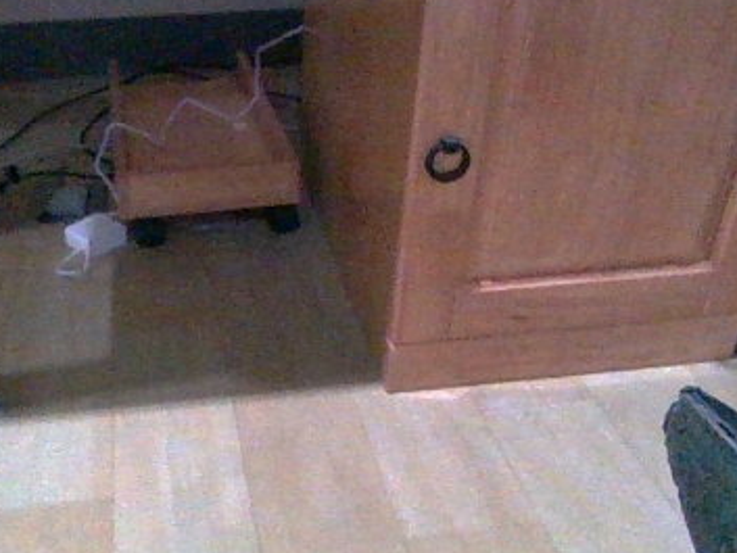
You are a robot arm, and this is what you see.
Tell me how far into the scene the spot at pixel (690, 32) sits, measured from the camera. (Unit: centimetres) I'd estimate 77.3 cm.
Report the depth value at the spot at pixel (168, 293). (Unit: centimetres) I'd say 104.4 cm.
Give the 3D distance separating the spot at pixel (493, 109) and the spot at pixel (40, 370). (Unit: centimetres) I'd say 56.2 cm.
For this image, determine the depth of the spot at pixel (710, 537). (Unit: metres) Maybe 0.099 m.
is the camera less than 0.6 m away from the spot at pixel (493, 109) No.
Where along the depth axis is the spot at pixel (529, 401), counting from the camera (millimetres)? Roughly 928 mm from the viewpoint.
